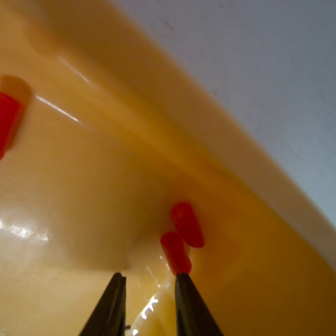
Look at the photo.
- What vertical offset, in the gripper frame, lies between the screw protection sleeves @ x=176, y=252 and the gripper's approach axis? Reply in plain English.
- 0.3 inches up in the tool frame.
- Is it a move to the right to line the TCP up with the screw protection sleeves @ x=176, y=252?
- yep
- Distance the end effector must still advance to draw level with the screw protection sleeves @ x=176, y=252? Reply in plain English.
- Roughly 0.4 inches.
